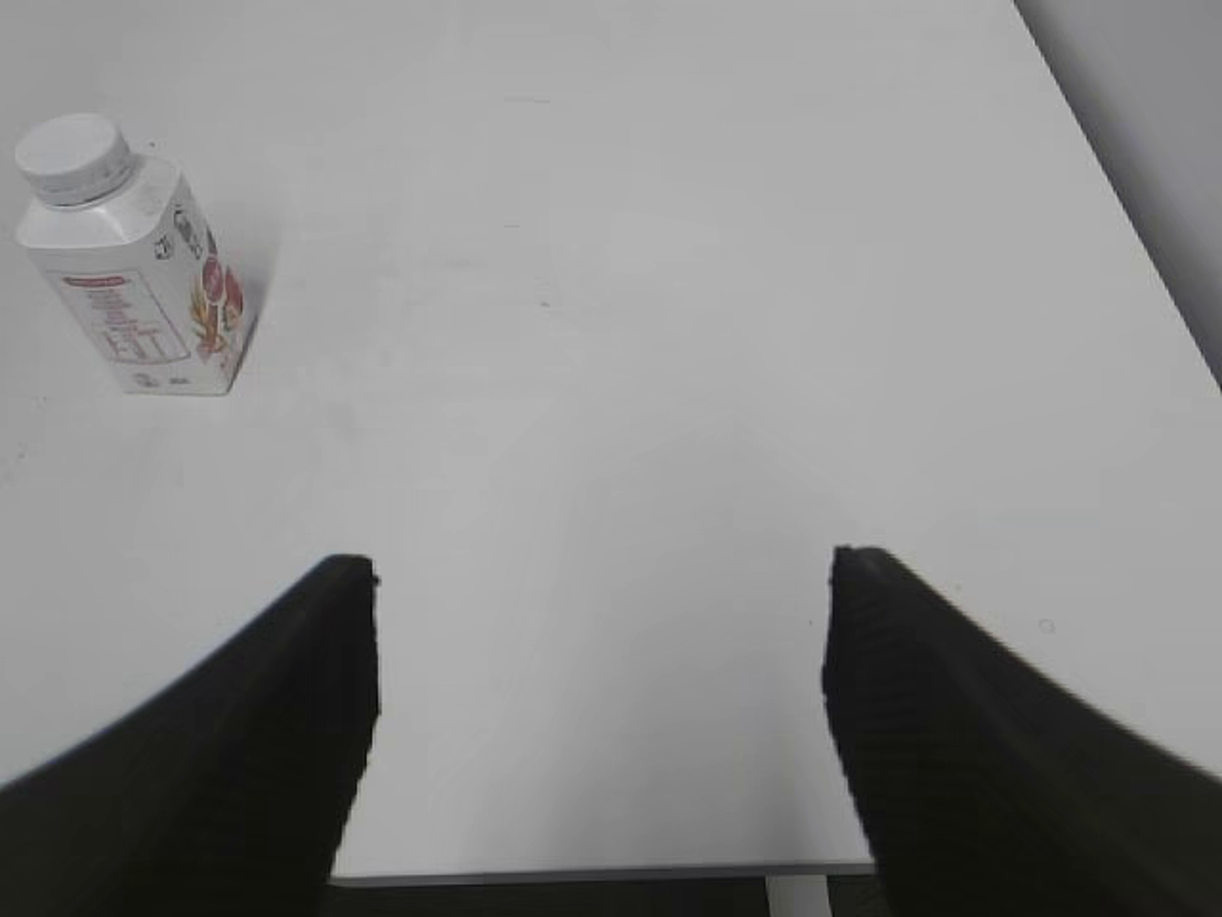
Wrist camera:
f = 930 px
Q1. How wide is the bottle near (x=147, y=287) from the gripper's point of view (m)? Just the number.
A1. 0.067

Q2. How long does the bottle near (x=147, y=287) measure from end to end (m)? Just the number.
A2. 0.133

Q3. Depth reading at the bottle near (x=147, y=287) (m)? Just the number.
A3. 0.390

